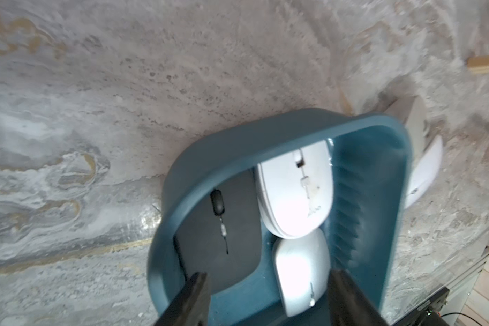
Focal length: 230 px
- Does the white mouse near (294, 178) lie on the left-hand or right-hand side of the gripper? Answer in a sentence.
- To reach the white mouse near (294, 178), the hand has to go right.
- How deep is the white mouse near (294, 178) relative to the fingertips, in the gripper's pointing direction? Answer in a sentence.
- For the fingertips to be even with the white mouse near (294, 178), the arm must advance 74 mm.
